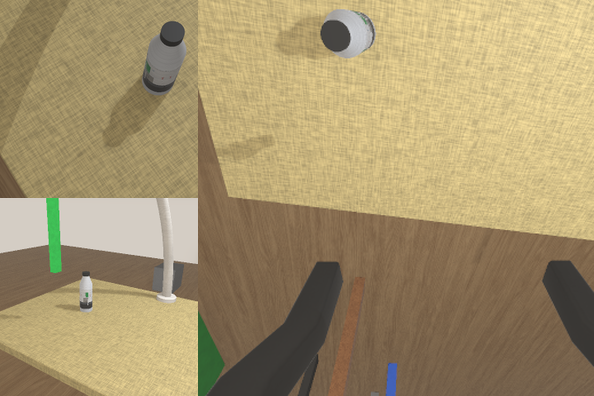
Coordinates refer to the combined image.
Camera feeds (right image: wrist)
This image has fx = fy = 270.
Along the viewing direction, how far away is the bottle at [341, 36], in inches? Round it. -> Approximately 12 in.
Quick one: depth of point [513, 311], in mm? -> Roughly 2003 mm from the viewpoint.
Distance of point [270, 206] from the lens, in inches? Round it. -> Close to 62 in.
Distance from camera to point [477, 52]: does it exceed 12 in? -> Yep
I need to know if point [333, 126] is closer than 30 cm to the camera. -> Nope
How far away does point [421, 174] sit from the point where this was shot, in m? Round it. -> Looks like 0.58 m.
